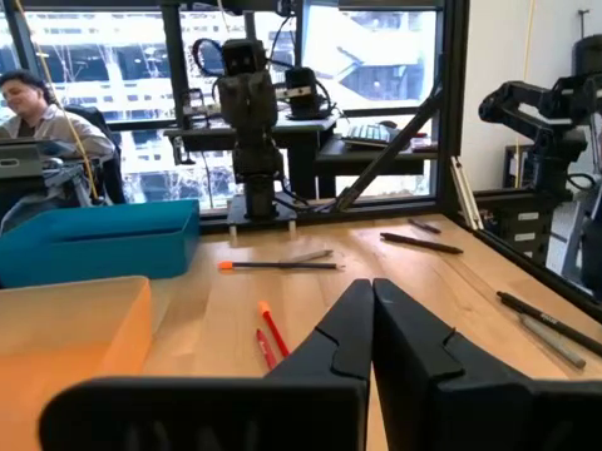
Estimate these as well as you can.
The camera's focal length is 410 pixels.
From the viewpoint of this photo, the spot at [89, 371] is 0.400 meters away.
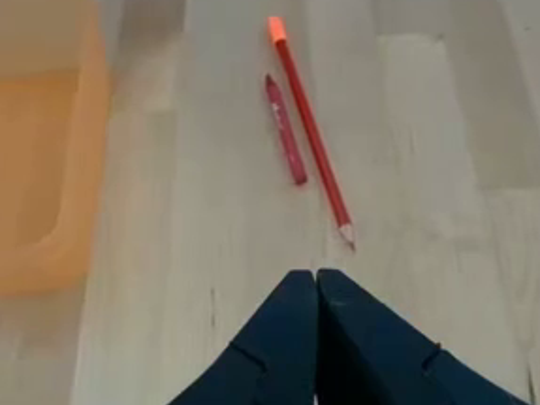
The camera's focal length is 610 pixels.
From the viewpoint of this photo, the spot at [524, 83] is 0.410 meters away.
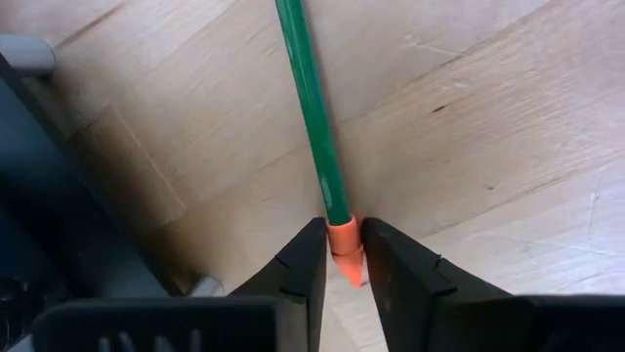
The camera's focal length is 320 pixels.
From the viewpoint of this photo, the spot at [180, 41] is 0.098 meters away.
